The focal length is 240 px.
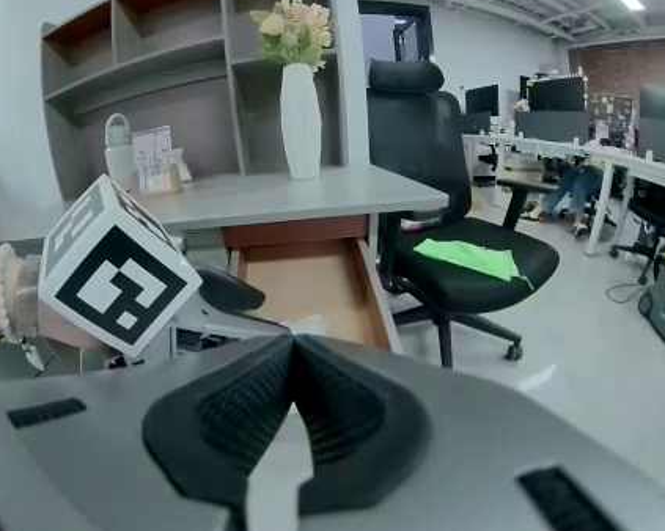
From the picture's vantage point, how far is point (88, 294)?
0.285 feet

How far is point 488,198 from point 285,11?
3.578 metres

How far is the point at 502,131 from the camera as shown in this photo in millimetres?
2210

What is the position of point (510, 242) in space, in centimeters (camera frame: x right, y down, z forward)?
(61.2, -5.5, 73.1)

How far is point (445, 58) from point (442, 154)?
347.1 cm

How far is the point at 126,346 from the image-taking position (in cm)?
10.8

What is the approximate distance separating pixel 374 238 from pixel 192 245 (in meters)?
0.256

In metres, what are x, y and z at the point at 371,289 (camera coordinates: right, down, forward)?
(0.050, 0.032, 0.308)

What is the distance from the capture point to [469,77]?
2831 millimetres

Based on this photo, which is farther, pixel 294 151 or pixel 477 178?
pixel 477 178

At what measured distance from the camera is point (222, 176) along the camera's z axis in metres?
0.534

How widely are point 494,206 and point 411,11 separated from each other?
3.208 m

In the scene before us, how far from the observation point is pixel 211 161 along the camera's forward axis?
1.884ft

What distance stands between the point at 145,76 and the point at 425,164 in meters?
1.042

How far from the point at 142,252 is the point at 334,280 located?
0.285m

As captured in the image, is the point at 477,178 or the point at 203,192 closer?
the point at 203,192

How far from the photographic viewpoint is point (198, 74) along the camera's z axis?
17.12 inches

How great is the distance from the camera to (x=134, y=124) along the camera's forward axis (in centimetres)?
46.5

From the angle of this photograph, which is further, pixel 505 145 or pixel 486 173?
pixel 486 173

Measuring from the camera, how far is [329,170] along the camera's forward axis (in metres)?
0.504

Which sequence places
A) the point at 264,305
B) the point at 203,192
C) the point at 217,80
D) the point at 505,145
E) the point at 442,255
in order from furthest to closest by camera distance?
the point at 505,145 > the point at 442,255 > the point at 217,80 > the point at 203,192 > the point at 264,305

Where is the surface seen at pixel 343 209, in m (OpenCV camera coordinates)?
(0.013, -0.061, 0.254)

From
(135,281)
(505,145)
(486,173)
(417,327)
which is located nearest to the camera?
(135,281)
